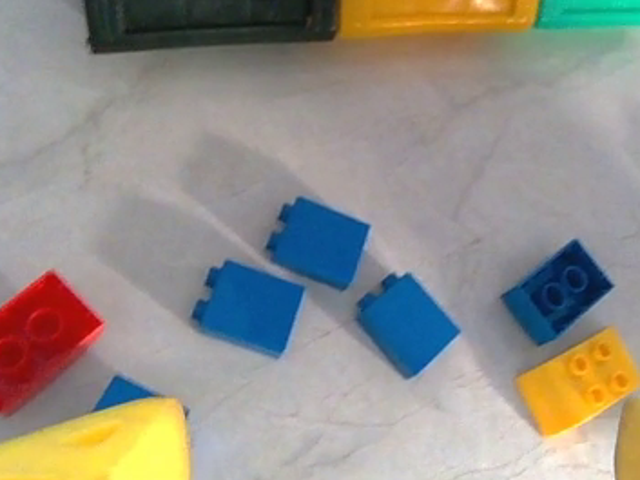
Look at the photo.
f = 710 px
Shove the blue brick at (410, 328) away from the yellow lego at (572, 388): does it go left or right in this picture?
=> Left.
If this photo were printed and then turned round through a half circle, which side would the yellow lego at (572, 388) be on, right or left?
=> Left.
